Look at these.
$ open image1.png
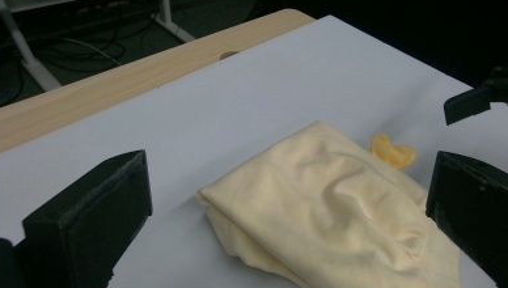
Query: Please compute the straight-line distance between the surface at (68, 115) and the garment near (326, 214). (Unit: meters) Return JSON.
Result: {"answer_m": 0.326}
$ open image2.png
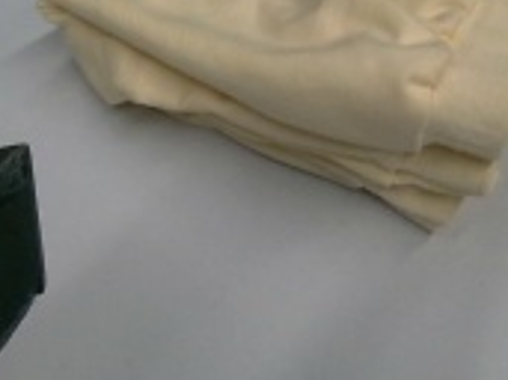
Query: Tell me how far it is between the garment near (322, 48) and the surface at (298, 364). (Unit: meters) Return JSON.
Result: {"answer_m": 0.109}
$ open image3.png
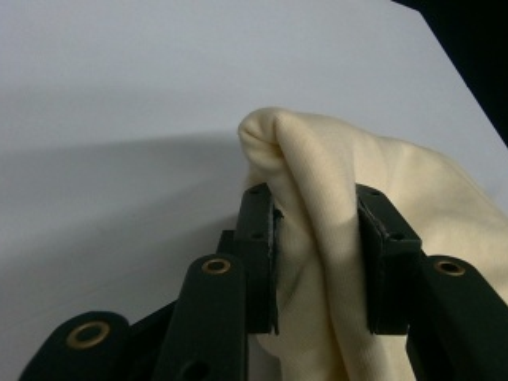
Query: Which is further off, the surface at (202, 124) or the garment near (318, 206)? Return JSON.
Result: {"answer": "surface at (202, 124)"}
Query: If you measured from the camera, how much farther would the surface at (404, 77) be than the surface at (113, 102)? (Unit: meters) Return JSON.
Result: {"answer_m": 0.182}
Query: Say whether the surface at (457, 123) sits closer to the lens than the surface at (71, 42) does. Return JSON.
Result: {"answer": false}
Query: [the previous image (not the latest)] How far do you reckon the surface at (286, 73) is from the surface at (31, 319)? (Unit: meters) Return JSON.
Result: {"answer_m": 0.124}
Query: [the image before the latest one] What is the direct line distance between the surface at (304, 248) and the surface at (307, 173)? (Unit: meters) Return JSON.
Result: {"answer_m": 0.035}
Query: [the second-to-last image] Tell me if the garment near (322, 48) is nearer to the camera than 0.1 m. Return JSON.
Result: {"answer": false}
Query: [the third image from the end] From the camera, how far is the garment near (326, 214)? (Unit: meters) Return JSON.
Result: {"answer_m": 0.231}
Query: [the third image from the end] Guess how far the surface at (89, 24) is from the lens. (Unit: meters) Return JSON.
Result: {"answer_m": 1.679}
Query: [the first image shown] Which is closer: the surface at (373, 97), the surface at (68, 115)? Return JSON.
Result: {"answer": "surface at (68, 115)"}
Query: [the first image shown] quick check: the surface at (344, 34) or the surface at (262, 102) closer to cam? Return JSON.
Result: {"answer": "surface at (262, 102)"}
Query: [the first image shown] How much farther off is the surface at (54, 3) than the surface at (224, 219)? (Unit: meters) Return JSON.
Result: {"answer_m": 1.102}
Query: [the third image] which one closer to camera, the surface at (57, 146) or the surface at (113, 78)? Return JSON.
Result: {"answer": "surface at (57, 146)"}
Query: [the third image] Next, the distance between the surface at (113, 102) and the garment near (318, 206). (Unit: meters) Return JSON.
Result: {"answer_m": 0.098}
